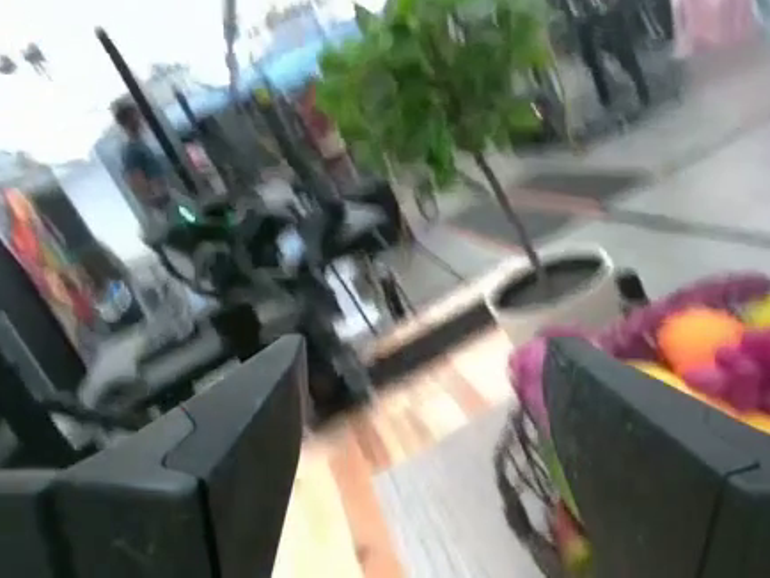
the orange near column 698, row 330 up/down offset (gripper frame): down by 13.8 cm
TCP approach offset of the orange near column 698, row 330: 27.6 cm
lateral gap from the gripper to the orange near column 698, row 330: right by 23.1 cm
